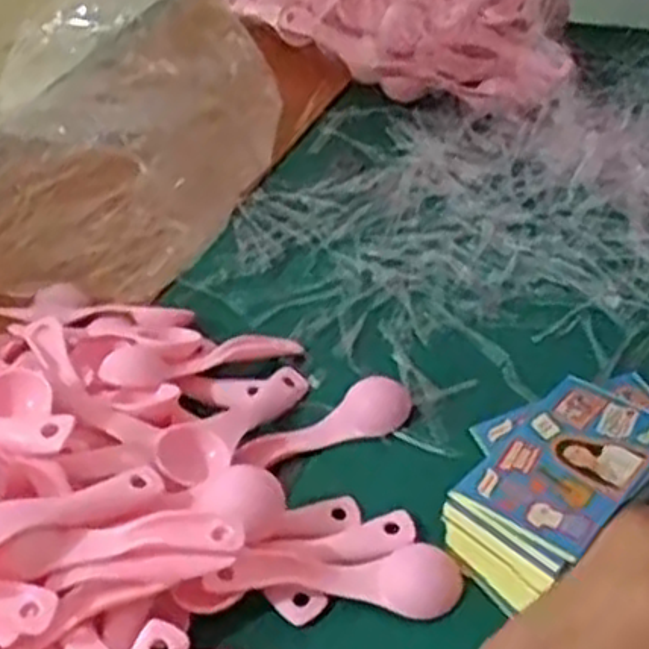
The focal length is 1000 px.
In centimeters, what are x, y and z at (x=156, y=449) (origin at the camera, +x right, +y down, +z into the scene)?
(-7.9, 5.9, 47.4)

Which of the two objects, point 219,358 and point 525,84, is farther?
point 525,84

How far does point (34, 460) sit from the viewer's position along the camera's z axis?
0.447 metres

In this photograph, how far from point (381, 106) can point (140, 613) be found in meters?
0.449

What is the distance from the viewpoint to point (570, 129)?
680 millimetres

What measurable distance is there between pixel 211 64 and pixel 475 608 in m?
0.546

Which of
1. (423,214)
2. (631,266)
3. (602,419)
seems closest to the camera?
(602,419)

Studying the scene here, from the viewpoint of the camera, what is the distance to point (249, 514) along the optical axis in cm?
45.9

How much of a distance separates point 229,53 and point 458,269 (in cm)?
33.2

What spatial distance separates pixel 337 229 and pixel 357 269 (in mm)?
45

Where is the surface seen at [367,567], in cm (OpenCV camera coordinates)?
(1.9, 10.9, 45.0)

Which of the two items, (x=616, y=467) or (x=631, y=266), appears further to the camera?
(x=631, y=266)

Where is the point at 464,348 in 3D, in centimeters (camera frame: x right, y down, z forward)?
(7.9, 1.3, 55.8)

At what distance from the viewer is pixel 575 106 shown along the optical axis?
2.261 feet

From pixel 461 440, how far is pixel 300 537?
9.9 centimetres

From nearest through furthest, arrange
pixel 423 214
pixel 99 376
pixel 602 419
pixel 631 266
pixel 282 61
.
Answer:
pixel 602 419 < pixel 99 376 < pixel 631 266 < pixel 423 214 < pixel 282 61

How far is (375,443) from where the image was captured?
513 millimetres

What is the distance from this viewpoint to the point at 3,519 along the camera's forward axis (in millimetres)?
415

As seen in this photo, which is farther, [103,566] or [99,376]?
[99,376]

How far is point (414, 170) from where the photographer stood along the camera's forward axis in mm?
679

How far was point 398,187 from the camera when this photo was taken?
0.668 metres

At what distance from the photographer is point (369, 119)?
74.7 centimetres

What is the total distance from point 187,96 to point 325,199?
123 mm
